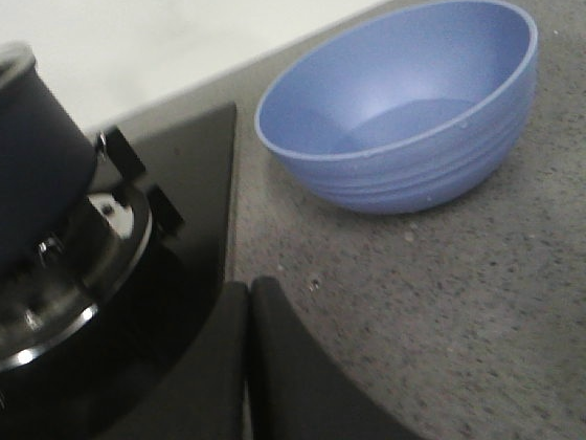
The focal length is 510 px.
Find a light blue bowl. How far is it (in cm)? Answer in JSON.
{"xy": [403, 110], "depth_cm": 33.5}
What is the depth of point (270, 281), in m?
0.109
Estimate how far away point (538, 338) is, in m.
0.205
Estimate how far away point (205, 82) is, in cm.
59.9
